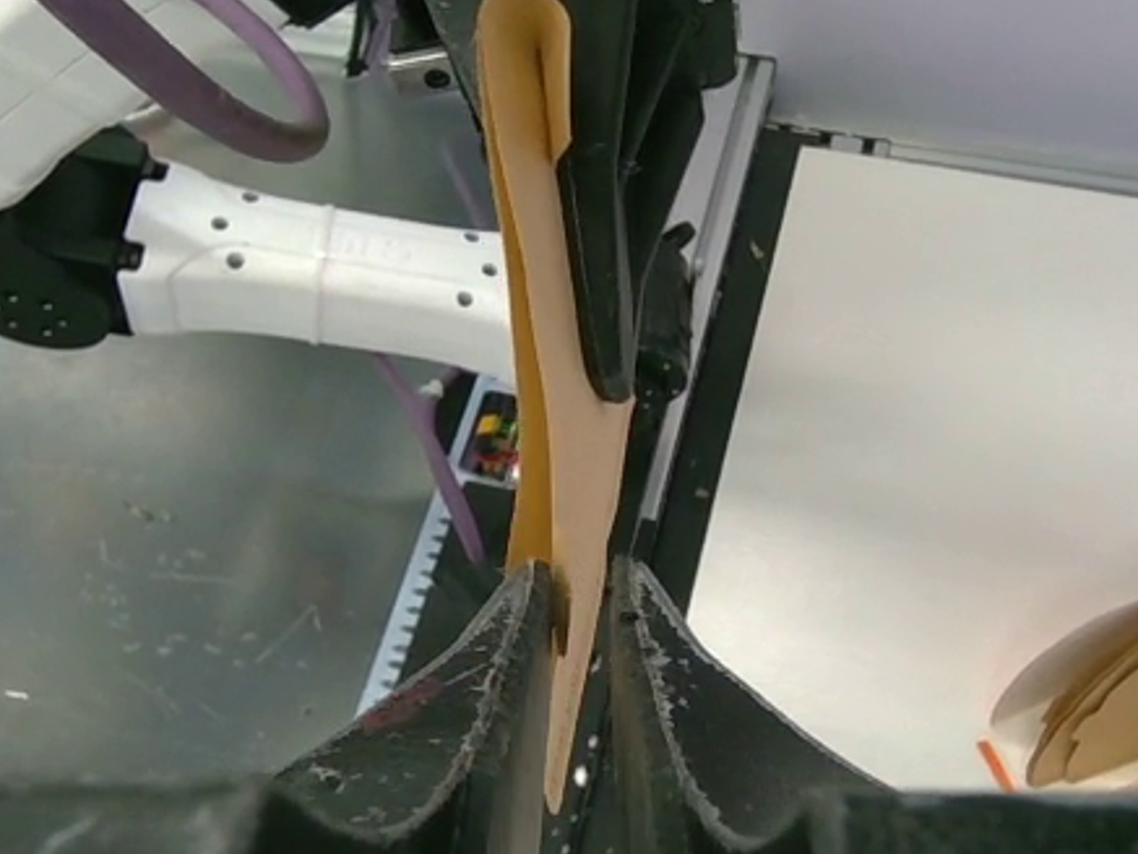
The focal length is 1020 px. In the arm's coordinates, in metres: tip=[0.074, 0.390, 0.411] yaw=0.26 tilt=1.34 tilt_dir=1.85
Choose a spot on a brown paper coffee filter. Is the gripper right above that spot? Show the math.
Brown paper coffee filter: pixel (574, 433)
Going straight down, the gripper lands at: (629, 852)
Offset right in the image ≈ -0.002 m
Offset up in the image ≈ 0.031 m
Image right, in the arm's axes = (cos(yaw), sin(yaw)) = (cos(0.26), sin(0.26)) = (0.966, 0.257)
Image up, in the arm's axes = (-sin(yaw), cos(yaw)) = (-0.257, 0.966)
Move = offset right * image right + offset up * image up = -0.002 * (0.966, 0.257) + 0.031 * (-0.257, 0.966) = (-0.010, 0.029) m
Goal = tip + move = (0.074, 0.390) + (-0.010, 0.029) = (0.064, 0.419) m
Length of the move = sqrt((-0.010)^2 + 0.029^2) = 0.031 m
Lined up (within 0.02 m)? 0.031 >= 0.02, so no
